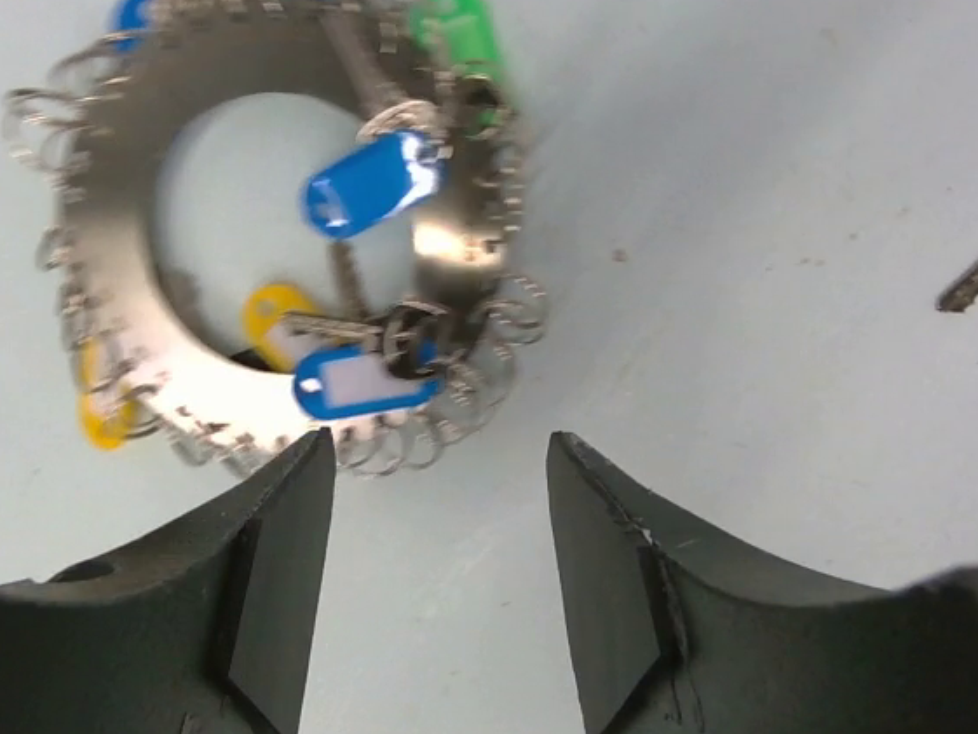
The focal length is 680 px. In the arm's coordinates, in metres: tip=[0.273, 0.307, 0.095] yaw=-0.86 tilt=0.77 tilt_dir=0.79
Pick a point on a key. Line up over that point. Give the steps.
Key: at (963, 302)
Going straight down, the gripper lands at: (463, 388)
Error right in the picture ~ 0.164 m
Error up in the picture ~ 0.028 m
Picture right, in the arm's axes = (cos(yaw), sin(yaw)) = (cos(-0.86), sin(-0.86)) = (0.652, -0.758)
Picture up, in the arm's axes = (-sin(yaw), cos(yaw)) = (0.758, 0.652)
Move = error right * picture right + error up * picture up = 0.164 * (0.652, -0.758) + 0.028 * (0.758, 0.652) = (0.128, -0.106) m
Goal = tip + move = (0.273, 0.307) + (0.128, -0.106) = (0.401, 0.201) m
Distance to move = sqrt(0.128**2 + (-0.106)**2) = 0.166 m
Lined up already (within 0.02 m)? 0.166 >= 0.02, so no
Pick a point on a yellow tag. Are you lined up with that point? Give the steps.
Yellow tag: at (281, 347)
Going straight down, the gripper lands at: (463, 388)
Error right in the picture ~ -0.058 m
Error up in the picture ~ 0.016 m
Picture right, in the arm's axes = (cos(yaw), sin(yaw)) = (cos(-0.86), sin(-0.86)) = (0.652, -0.758)
Picture up, in the arm's axes = (-sin(yaw), cos(yaw)) = (0.758, 0.652)
Move = error right * picture right + error up * picture up = -0.058 * (0.652, -0.758) + 0.016 * (0.758, 0.652) = (-0.026, 0.054) m
Goal = tip + move = (0.273, 0.307) + (-0.026, 0.054) = (0.247, 0.361) m
Distance to move = sqrt((-0.026)**2 + 0.054**2) = 0.060 m
Lined up (within 0.02 m)? 0.060 >= 0.02, so no
